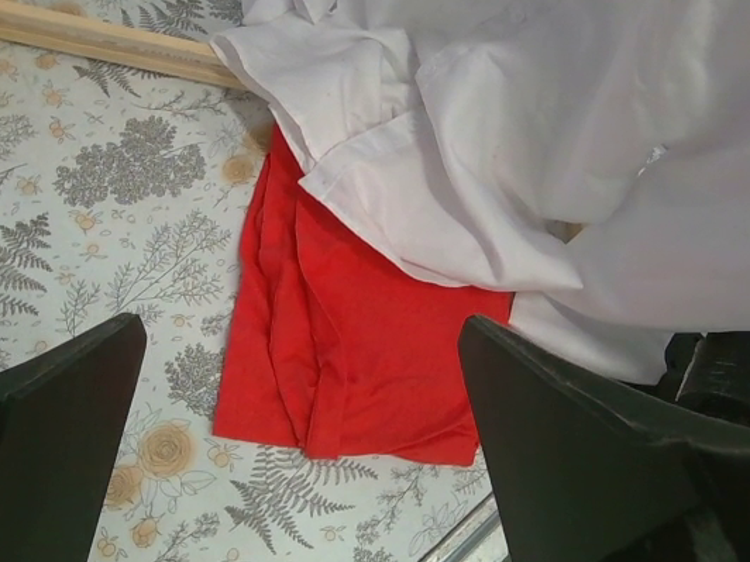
sideways move to the shirt at (x=536, y=124):
8 inches to the right
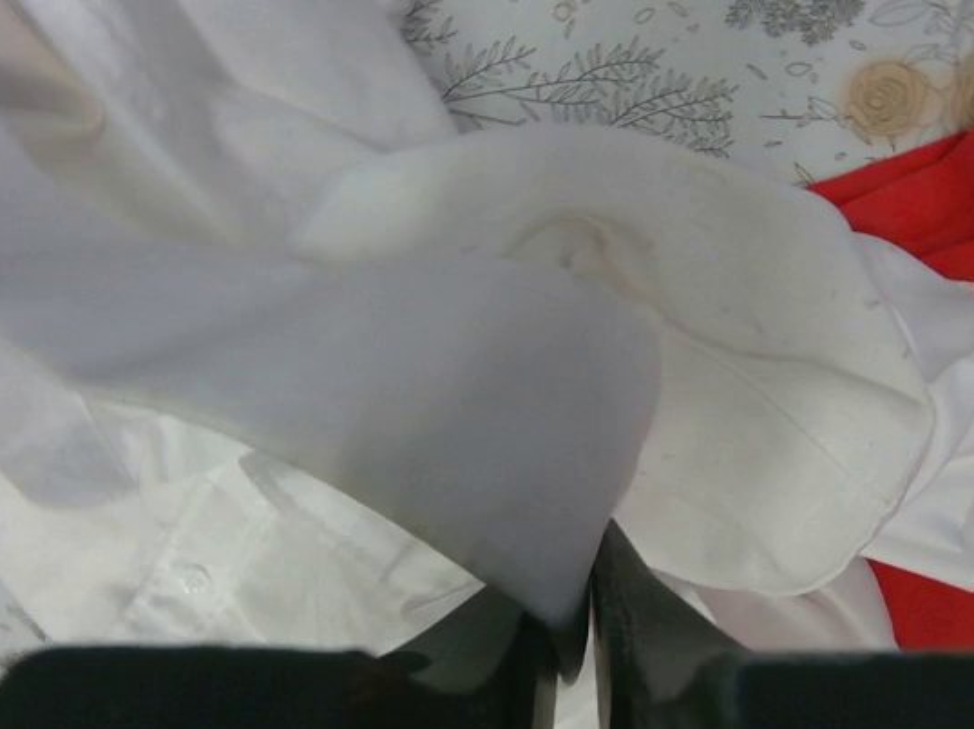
sideways move to the shirt at (x=954, y=416):
4 inches to the right
